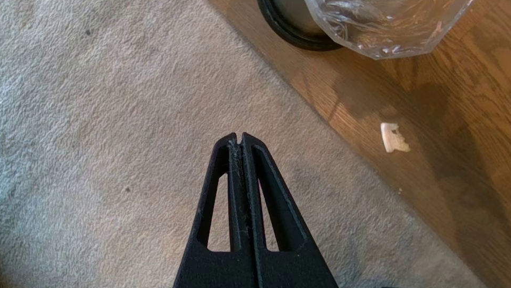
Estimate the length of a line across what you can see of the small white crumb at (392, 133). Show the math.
Real size ≈ 5.2 cm
Opposite edges: (389, 123), (398, 150)
Size in pixels = √((398 − 389)² + (150 − 123)²) = 28 px
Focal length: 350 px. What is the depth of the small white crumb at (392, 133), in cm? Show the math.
Distance = focal length × real size ÷ size in pixels = 350 × 5.2 ÷ 28 = 65.0 cm
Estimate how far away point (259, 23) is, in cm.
60.2
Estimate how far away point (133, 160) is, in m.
0.611
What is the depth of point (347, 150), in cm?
61.7
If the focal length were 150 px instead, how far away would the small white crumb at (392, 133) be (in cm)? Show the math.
Distance = focal length × real size ÷ size in pixels = 150 × 5.2 ÷ 28 = 27.9 cm
